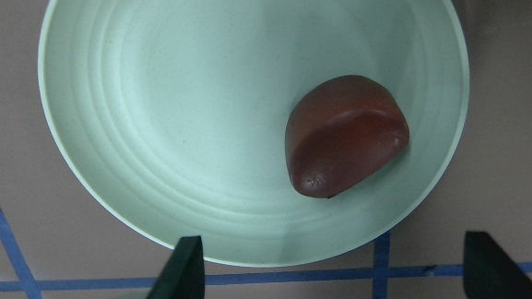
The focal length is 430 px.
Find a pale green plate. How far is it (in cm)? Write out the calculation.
Pixel: (139, 55)
Endpoints: (38, 73), (468, 73)
Apparent span = 468 − 38 = 430 px
Actual span ≈ 19.4 cm
Distance from the camera = focal length × actual span ÷ apparent span = 430 × 19.4 ÷ 430 = 19.4 cm
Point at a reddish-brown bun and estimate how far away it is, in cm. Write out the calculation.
Pixel: (347, 137)
Endpoints: (287, 166), (394, 99)
Apparent span = √((394 − 287)² + (166 − 99)²) = 126 px
Actual span ≈ 6.0 cm
Distance from the camera = focal length × actual span ÷ apparent span = 430 × 6.0 ÷ 126 = 20.5 cm
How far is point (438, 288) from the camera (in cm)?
29.2
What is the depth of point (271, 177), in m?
0.246
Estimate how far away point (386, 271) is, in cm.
28.5
